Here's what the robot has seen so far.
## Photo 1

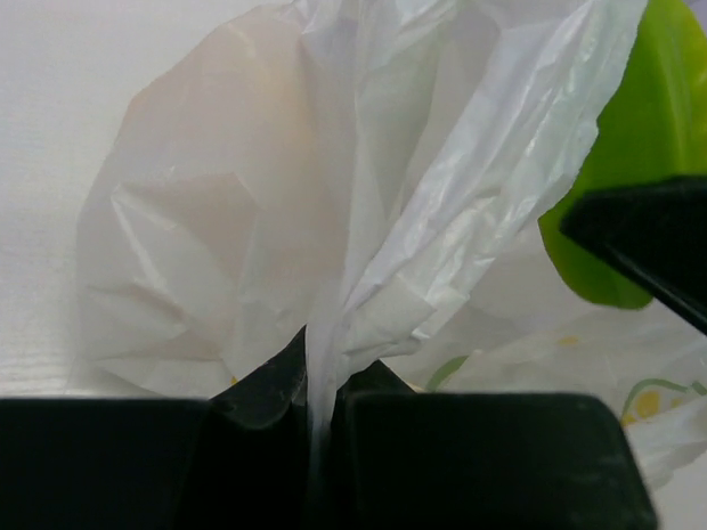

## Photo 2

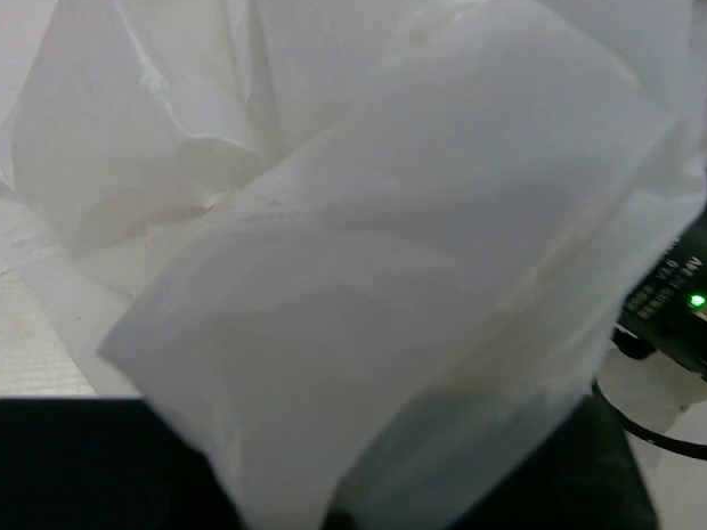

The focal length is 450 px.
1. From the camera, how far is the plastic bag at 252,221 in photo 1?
roughly 223 mm
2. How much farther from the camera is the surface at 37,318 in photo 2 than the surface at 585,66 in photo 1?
96 mm
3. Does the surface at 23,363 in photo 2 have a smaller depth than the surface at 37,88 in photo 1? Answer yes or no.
yes
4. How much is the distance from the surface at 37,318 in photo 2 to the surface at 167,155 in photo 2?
roughly 93 mm
